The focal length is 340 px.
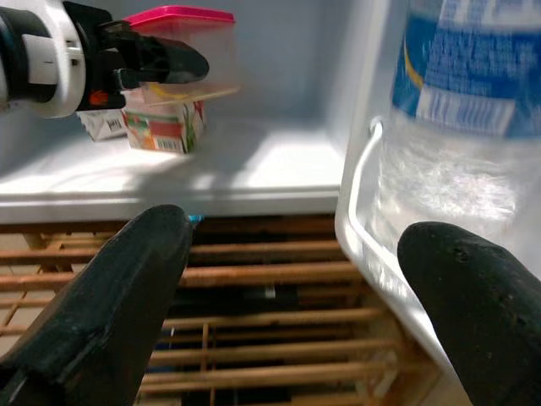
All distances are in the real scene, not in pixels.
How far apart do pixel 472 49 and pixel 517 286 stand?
0.074m

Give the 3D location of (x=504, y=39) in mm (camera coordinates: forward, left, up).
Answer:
(97, -67, 46)

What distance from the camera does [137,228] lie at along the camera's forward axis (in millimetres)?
79

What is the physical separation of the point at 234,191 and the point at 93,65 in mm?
163

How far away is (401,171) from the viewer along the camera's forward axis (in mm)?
139

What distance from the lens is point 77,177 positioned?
0.320 m

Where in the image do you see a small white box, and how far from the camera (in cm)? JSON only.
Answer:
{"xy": [101, 124], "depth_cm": 37.8}

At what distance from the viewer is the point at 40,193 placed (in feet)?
1.008

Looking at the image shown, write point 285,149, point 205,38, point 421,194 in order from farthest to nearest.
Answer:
point 285,149, point 205,38, point 421,194

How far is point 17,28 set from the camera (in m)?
0.172

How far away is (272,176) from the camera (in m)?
0.325

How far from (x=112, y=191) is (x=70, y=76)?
141mm

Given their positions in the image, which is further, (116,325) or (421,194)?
(421,194)

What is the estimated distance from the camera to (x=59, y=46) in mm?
184

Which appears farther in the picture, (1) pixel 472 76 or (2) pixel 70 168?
(2) pixel 70 168

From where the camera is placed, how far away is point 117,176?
0.324m

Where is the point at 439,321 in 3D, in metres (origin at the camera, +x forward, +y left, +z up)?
(0.082, -0.042, -0.030)

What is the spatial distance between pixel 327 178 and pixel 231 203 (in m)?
0.096
